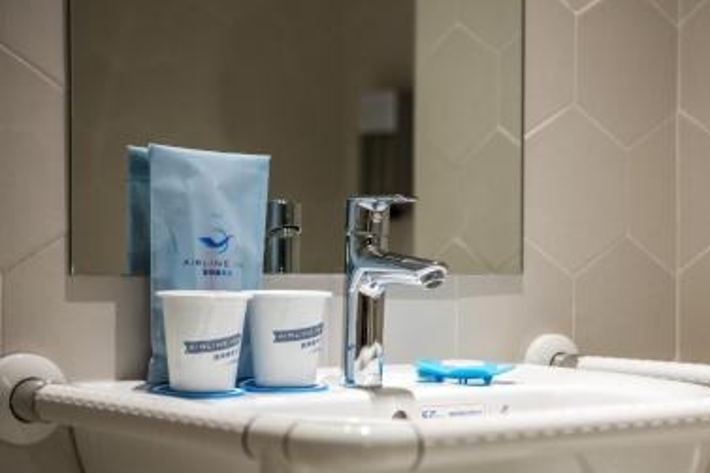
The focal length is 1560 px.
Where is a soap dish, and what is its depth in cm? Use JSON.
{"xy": [460, 372], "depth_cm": 144.5}
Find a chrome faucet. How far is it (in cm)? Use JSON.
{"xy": [373, 285], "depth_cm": 144.5}
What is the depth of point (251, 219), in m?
1.411
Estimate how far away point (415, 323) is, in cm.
159.6
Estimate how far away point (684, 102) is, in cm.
180.7
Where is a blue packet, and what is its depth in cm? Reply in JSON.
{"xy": [204, 230], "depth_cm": 137.6}
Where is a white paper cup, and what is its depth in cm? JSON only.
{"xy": [204, 338], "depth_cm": 130.0}
